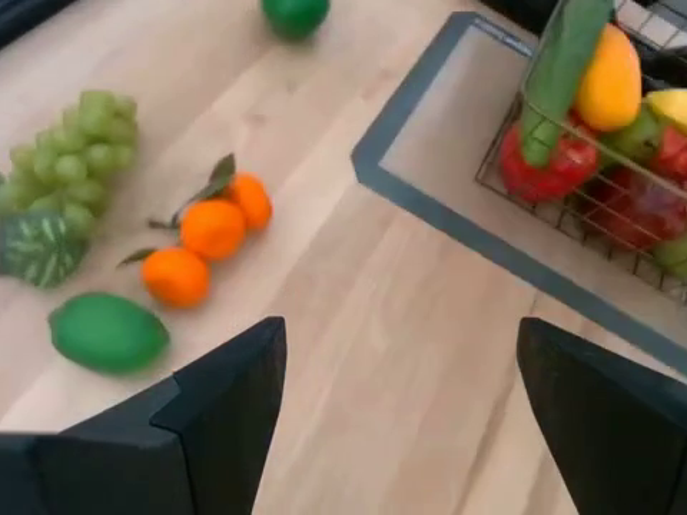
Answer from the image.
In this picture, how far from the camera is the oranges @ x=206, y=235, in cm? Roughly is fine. Estimated at 31 centimeters.
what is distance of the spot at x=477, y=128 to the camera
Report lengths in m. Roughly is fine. Around 0.46 meters.
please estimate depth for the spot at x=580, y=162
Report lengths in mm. Around 375 millimeters.
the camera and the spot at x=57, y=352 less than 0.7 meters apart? yep
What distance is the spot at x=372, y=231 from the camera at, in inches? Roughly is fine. Roughly 15 inches from the viewpoint.
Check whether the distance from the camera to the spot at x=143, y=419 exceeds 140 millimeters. nope
